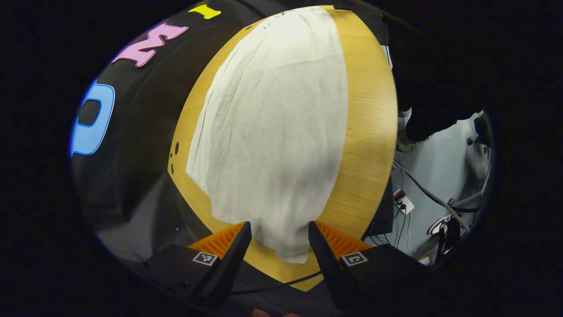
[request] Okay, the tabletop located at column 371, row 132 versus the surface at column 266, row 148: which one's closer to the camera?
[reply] the tabletop located at column 371, row 132
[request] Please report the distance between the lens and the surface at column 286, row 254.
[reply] 14.1 centimetres
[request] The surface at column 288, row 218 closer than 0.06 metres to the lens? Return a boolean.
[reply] false
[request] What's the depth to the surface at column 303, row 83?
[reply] 15.8 centimetres
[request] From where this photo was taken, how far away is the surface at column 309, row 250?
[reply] 13.1 centimetres
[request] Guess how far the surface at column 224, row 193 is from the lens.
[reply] 21.2 centimetres
